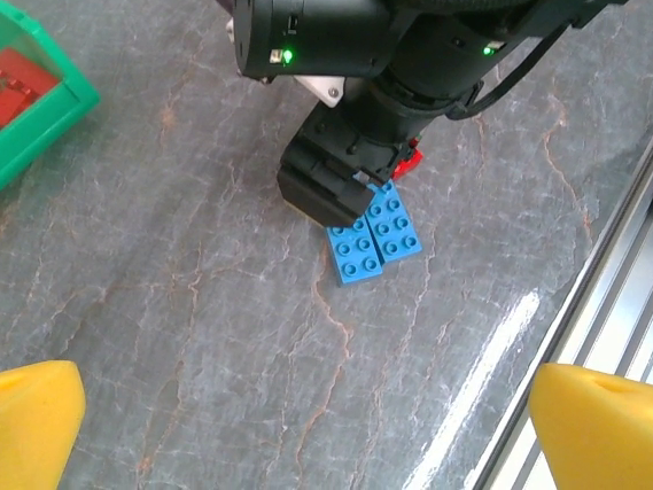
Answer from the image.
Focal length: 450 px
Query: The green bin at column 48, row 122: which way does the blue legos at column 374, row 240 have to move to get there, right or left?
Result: left
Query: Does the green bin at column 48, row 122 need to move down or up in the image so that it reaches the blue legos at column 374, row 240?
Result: down
